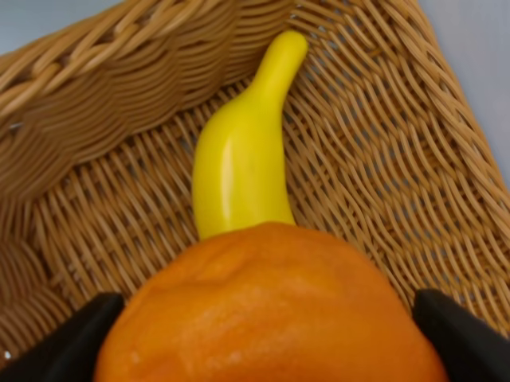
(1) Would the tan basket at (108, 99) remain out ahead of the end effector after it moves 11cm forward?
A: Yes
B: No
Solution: B
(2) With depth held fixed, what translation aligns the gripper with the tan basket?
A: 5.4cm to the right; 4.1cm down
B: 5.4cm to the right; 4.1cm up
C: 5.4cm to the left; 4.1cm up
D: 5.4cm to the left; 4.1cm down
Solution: C
